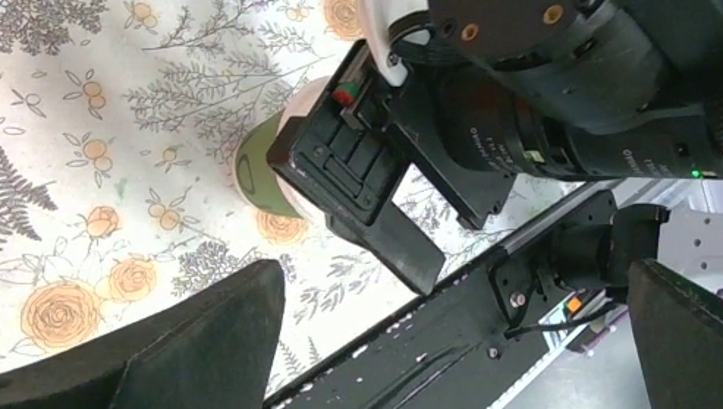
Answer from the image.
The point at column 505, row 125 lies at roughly 218 mm from the camera.
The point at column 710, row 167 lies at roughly 175 mm from the camera.
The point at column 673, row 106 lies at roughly 154 mm from the camera.
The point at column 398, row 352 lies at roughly 516 mm from the camera.
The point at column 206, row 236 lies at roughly 444 mm from the camera.
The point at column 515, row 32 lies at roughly 131 mm from the camera.
